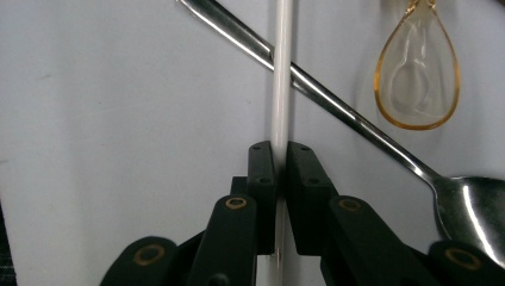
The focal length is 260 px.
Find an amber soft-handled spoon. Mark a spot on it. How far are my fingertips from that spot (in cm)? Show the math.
Where the fingertips would meet: at (272, 158), depth ≈ 11.2 cm
Amber soft-handled spoon: at (416, 80), depth ≈ 10.1 cm
Ahead = object depth − fingertip depth = 10.1 − 11.2 = -1.1 cm
Right of the fingertips ≈ 5.6 cm
Down from the fingertips ≈ -3.1 cm
Distance = √(ahead² + right² + down²) = √((-1.1)² + 5.6² + (-3.1)²) = 6.5 cm
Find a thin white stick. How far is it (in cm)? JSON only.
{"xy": [278, 150], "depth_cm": 8.9}
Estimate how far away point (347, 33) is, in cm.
10.1
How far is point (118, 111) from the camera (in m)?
0.105
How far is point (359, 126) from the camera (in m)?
0.103
